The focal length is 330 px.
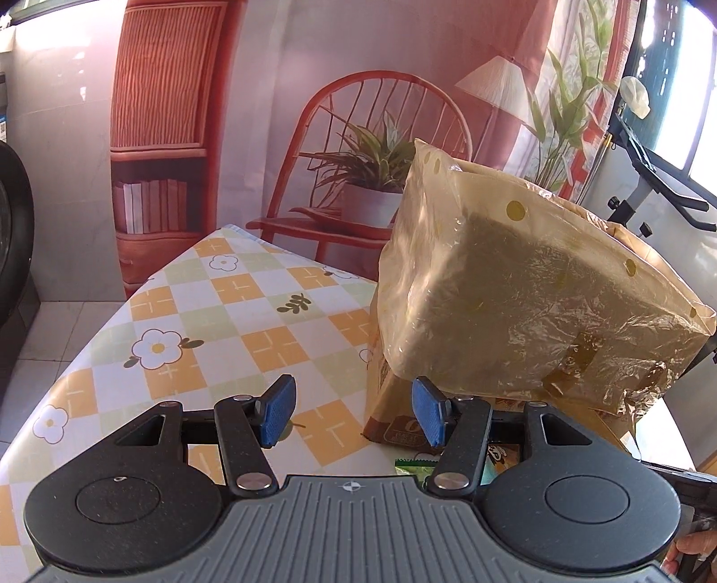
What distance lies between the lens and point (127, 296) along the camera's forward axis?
605mm

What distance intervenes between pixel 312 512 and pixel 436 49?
692mm

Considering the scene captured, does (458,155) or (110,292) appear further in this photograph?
(110,292)

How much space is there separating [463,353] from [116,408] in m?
0.28

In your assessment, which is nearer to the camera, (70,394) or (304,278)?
(70,394)

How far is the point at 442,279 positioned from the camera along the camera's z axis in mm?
176

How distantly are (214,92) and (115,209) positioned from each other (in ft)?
0.91

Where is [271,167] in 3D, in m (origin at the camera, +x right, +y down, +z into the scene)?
(-0.144, -0.246, 0.559)

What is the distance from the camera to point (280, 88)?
46.6 centimetres

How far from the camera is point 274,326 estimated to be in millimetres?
363

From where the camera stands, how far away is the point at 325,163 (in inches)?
23.07

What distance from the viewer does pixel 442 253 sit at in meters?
0.17

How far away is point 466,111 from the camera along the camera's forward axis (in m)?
0.59

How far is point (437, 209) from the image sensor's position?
18.5 centimetres

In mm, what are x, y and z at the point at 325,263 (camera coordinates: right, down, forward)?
(-57, -87, 728)

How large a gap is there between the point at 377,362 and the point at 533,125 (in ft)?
2.42

